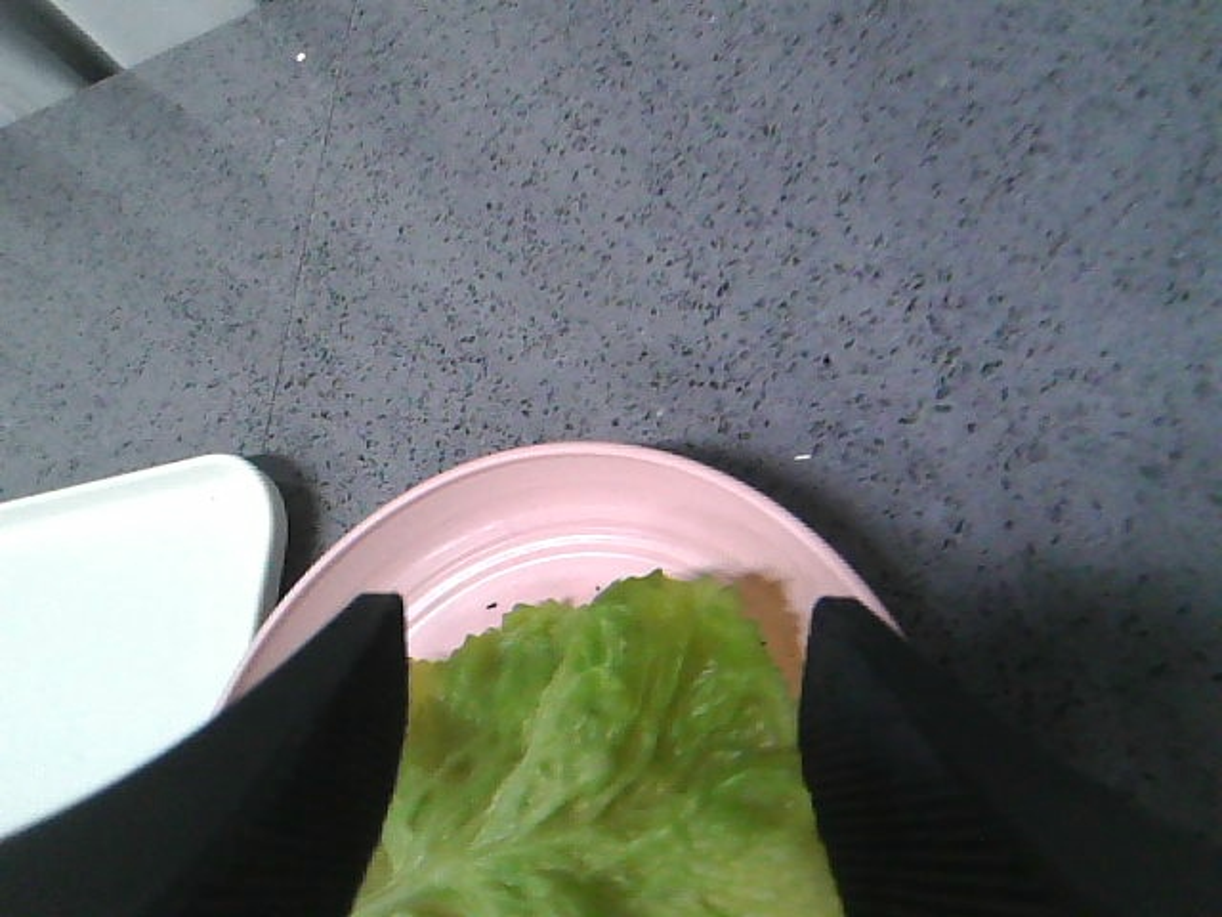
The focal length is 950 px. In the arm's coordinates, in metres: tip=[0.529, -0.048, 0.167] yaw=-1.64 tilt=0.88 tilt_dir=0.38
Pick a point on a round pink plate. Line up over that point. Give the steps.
Round pink plate: pixel (531, 524)
Spot straight below the gripper: (824, 740)
Error right in the image: about -0.069 m
Error up in the image: about 0.053 m
Image right, in the arm's axes = (cos(yaw), sin(yaw)) = (cos(-1.64), sin(-1.64)) = (-0.069, -0.998)
Image up, in the arm's axes = (-sin(yaw), cos(yaw)) = (0.998, -0.069)
Move = error right * image right + error up * image up = -0.069 * (-0.069, -0.998) + 0.053 * (0.998, -0.069) = (0.058, 0.065) m
Target = tip + move = (0.529, -0.048) + (0.058, 0.065) = (0.587, 0.017) m
Length of the move = sqrt(0.058^2 + 0.065^2) = 0.087 m
Lined up already (within 0.02 m)? 0.087 >= 0.02, so no
